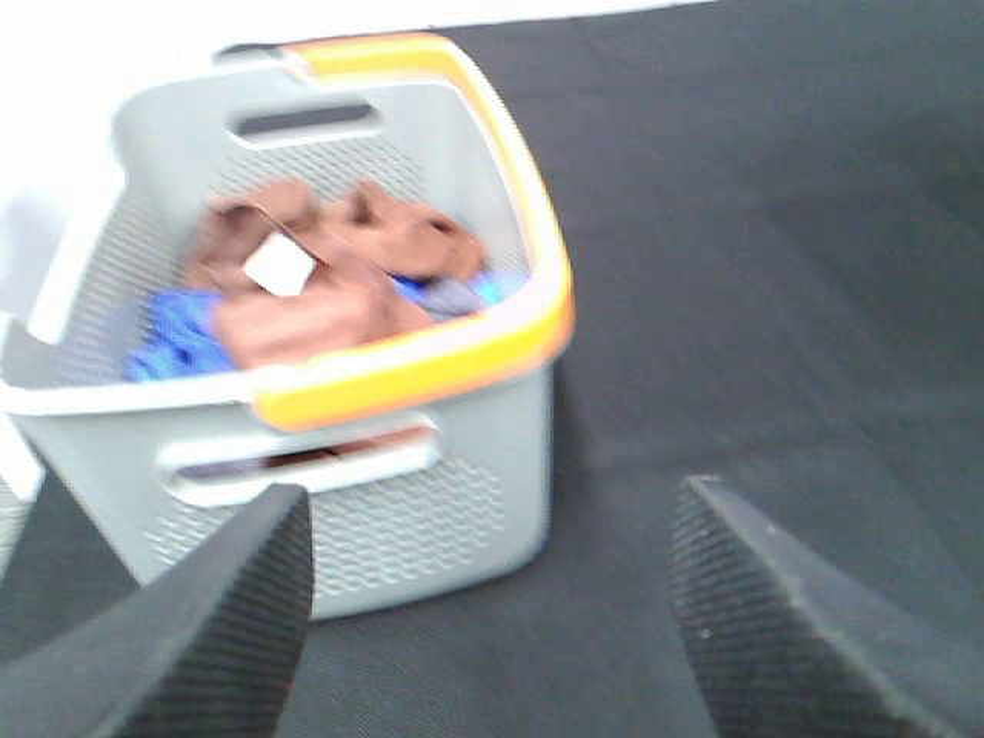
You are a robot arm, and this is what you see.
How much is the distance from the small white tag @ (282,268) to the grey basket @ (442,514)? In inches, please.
7.6 inches.
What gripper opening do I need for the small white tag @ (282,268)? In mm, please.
35 millimetres.
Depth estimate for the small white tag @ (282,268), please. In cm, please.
47.9 centimetres.
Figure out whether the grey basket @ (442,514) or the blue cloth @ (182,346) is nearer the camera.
The grey basket.
